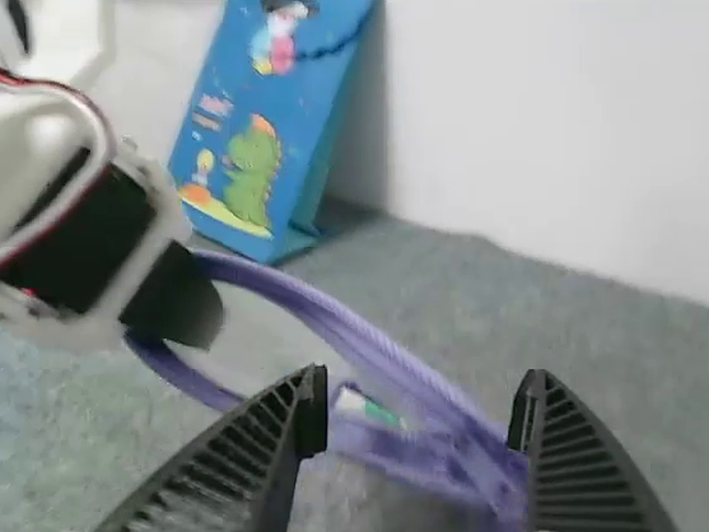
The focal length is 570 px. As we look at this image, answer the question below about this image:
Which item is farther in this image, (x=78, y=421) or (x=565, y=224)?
(x=565, y=224)

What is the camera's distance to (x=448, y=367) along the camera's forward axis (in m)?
0.40

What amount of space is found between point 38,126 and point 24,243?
22 millimetres

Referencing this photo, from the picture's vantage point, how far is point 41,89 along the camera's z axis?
111mm

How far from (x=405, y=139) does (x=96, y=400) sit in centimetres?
34.8

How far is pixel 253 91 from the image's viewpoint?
0.57 m

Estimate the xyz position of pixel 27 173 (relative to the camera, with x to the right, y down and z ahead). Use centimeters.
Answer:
(-6.0, -1.7, 10.8)

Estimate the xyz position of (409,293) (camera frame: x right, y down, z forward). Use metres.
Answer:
(0.046, 0.023, 0.478)

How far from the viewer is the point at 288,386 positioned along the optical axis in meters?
0.12

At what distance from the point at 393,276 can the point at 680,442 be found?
25.2 cm

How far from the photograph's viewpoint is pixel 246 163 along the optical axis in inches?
22.09

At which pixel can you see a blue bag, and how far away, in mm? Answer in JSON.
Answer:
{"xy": [271, 113], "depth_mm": 548}

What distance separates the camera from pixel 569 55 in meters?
0.42

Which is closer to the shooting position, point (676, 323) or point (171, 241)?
point (171, 241)

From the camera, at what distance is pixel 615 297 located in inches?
17.64

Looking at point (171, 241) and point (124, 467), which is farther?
point (124, 467)

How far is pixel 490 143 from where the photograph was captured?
0.50 meters

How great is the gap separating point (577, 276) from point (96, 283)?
0.43 m
